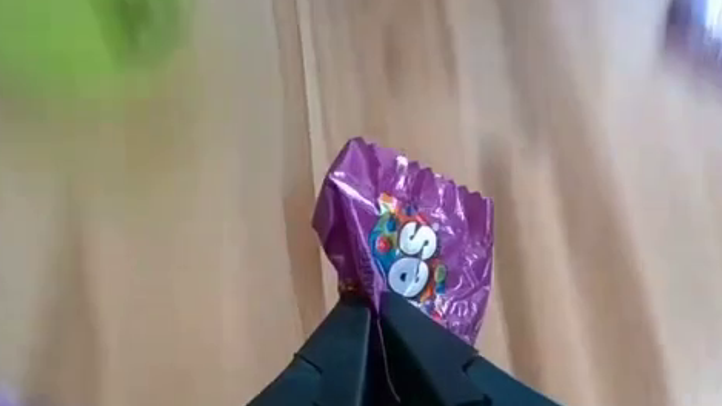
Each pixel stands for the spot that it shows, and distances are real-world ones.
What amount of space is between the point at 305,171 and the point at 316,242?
3.5 cm

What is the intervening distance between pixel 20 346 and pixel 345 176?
166mm

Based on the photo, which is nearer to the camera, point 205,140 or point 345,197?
point 345,197

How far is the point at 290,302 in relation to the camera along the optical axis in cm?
22.0

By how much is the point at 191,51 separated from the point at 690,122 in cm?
29.9

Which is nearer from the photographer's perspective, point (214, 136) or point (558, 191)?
point (214, 136)

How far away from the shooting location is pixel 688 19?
1.152 feet

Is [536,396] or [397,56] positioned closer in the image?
[536,396]

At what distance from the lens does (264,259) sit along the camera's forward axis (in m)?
0.22

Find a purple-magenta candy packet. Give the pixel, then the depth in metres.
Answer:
[414, 251], 0.110 metres

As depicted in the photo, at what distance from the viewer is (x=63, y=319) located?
19.2cm

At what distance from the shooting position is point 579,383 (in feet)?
0.81

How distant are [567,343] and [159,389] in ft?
0.63

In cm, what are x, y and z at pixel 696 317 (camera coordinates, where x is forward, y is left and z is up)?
(27.7, -18.2, -6.2)

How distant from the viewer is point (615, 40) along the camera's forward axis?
0.33 metres

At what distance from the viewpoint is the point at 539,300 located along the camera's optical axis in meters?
0.25

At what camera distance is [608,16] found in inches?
13.08

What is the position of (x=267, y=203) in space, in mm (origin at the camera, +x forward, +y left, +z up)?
(231, 44, 0)
